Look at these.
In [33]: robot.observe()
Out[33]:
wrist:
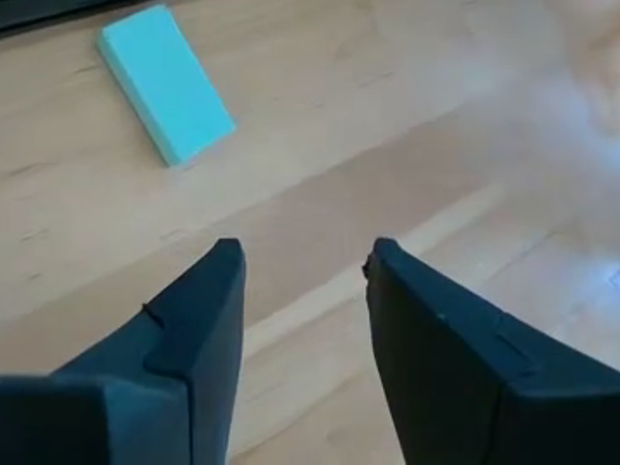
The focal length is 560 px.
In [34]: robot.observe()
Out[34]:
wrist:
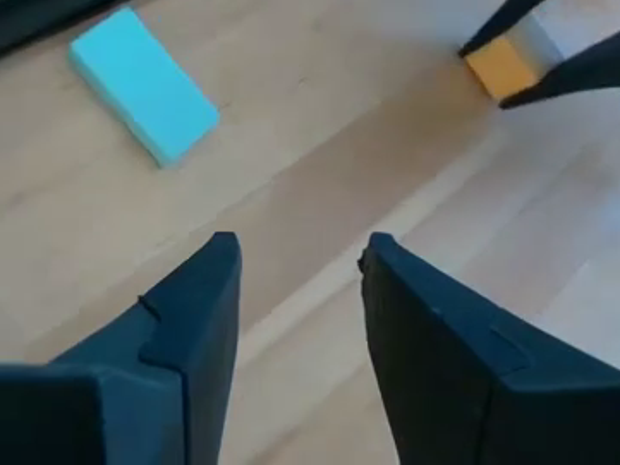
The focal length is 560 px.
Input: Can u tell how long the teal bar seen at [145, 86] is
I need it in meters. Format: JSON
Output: {"value_m": 0.061}
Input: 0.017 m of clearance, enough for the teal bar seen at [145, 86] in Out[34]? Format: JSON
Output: {"value": false}
